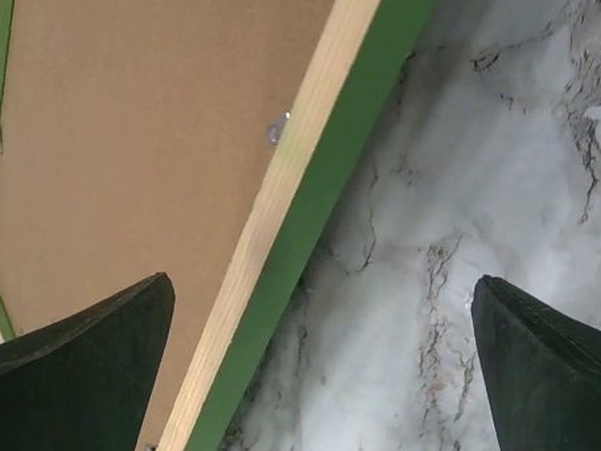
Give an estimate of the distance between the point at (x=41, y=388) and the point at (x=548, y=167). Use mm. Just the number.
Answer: 195
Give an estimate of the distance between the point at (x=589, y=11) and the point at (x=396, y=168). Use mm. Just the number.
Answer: 104
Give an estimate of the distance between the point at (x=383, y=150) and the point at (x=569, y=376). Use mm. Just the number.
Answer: 181
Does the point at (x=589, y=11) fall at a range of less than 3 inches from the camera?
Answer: no
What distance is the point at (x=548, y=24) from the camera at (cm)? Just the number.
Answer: 20.1
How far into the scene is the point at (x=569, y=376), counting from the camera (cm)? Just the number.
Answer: 8.2
